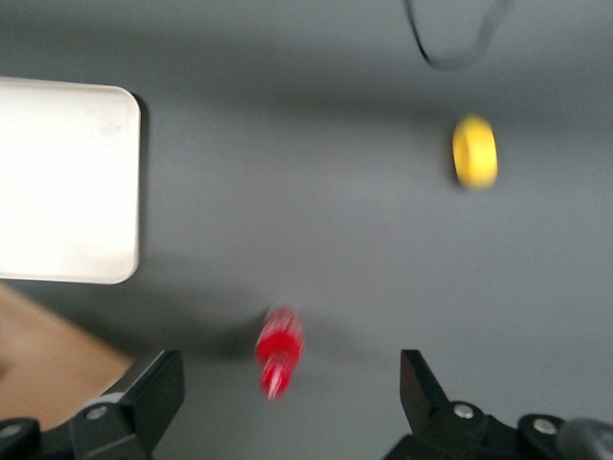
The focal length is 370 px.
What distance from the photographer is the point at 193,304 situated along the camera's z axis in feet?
1.722

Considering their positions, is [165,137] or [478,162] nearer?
[478,162]

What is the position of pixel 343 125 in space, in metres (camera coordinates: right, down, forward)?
(0.045, -0.147, 0.513)

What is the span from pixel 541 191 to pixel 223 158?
18.02 inches

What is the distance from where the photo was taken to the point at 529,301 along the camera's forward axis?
543 millimetres

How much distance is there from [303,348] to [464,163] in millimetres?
341

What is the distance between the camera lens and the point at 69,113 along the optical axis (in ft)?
1.630

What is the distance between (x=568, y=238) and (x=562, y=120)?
17.1 cm

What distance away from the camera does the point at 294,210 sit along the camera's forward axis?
52.0 centimetres

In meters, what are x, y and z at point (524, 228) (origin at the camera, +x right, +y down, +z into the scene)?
(0.311, -0.003, 0.534)

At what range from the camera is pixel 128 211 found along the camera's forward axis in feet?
1.674

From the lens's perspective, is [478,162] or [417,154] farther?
[417,154]

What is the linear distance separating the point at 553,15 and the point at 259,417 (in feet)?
2.338

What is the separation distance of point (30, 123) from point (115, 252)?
207 millimetres

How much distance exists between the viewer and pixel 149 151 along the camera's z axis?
506mm

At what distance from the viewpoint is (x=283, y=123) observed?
20.08 inches

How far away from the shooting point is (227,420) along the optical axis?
21.25 inches

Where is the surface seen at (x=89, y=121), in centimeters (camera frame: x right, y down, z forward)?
(-30.2, -14.9, 49.9)

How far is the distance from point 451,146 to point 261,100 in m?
0.273

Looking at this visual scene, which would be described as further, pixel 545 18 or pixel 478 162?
pixel 545 18

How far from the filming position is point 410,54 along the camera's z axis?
51.0 centimetres
